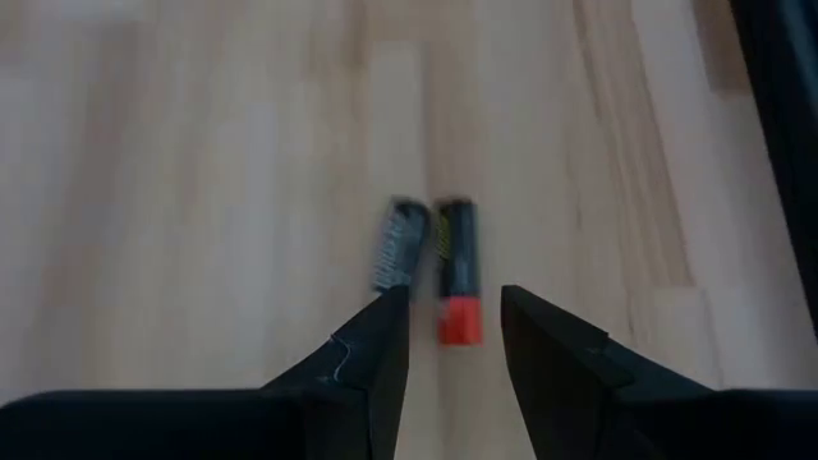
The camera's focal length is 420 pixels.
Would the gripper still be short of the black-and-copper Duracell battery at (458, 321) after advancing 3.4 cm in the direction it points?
no
